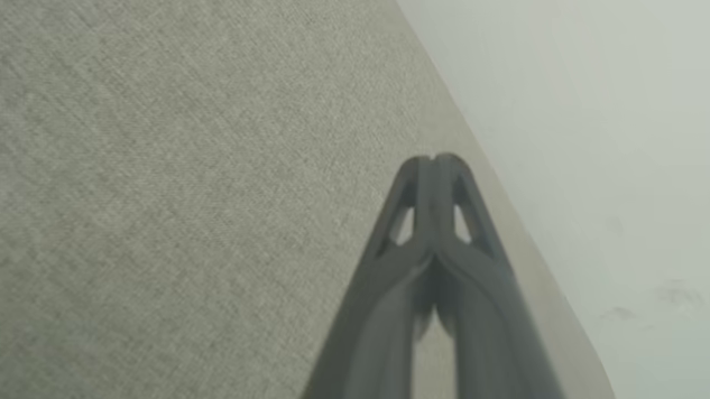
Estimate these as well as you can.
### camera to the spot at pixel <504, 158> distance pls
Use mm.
723

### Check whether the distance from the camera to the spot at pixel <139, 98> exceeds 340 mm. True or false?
false

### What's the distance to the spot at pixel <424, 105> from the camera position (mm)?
380

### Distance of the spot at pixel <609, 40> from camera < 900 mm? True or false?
true

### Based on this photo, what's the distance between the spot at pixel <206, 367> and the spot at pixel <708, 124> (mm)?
650

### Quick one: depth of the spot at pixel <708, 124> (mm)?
609

